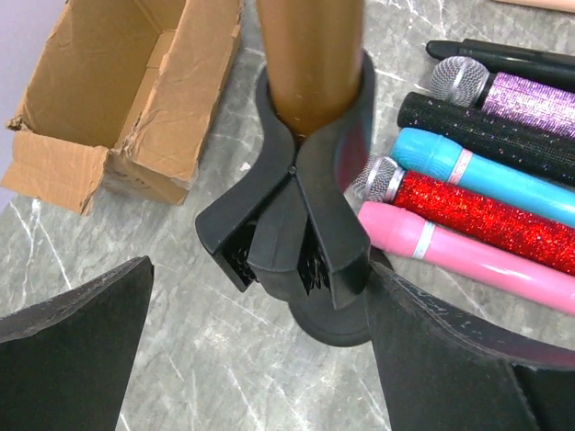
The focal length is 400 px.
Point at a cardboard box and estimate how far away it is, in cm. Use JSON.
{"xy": [109, 123], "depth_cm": 50.7}
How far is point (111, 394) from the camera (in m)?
0.11
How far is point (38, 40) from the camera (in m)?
0.48
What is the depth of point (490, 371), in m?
0.06
